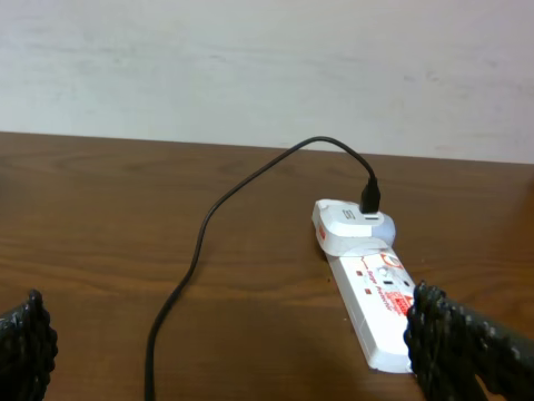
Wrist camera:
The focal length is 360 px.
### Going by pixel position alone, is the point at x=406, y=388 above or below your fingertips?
below

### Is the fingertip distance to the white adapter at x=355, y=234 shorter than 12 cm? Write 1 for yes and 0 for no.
0

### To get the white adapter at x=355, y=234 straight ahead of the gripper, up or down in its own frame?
down

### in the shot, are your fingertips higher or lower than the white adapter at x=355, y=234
lower

